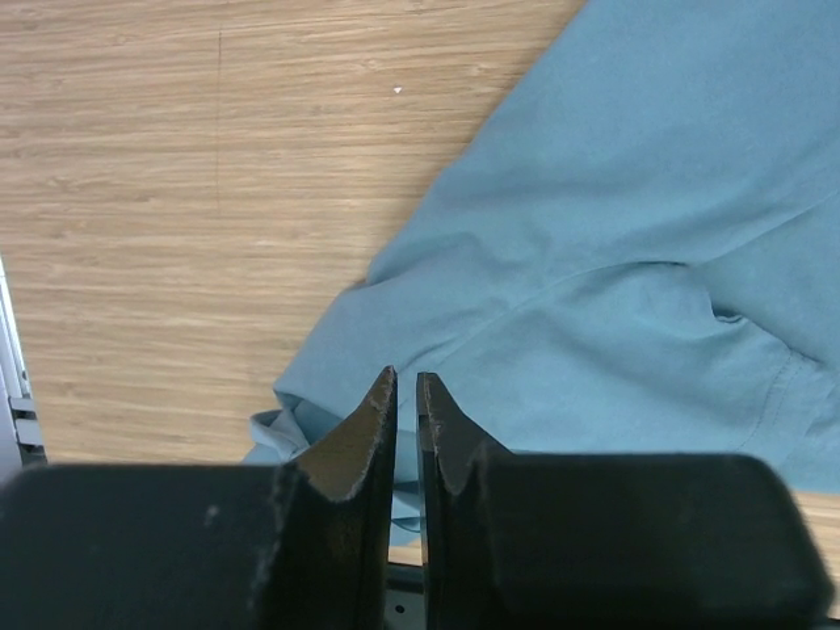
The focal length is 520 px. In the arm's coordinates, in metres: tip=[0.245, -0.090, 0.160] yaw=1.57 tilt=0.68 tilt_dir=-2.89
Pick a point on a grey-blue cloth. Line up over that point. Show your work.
Grey-blue cloth: at (613, 281)
Going straight down, the gripper lands at: (461, 297)
Gap right in the image ≈ 0.079 m
Gap up in the image ≈ 0.011 m
Image right, in the arm's axes = (cos(yaw), sin(yaw)) = (cos(1.57), sin(1.57)) = (0.001, 1.000)
Image up, in the arm's axes = (-sin(yaw), cos(yaw)) = (-1.000, 0.001)
Move = gap right * image right + gap up * image up = 0.079 * (0.001, 1.000) + 0.011 * (-1.000, 0.001) = (-0.011, 0.079) m
Goal = tip + move = (0.245, -0.090) + (-0.011, 0.079) = (0.234, -0.011) m
Length of the move = sqrt((-0.011)^2 + 0.079^2) = 0.080 m
Lined up to begin with (within 0.02 m)? 0.080 >= 0.02, so no
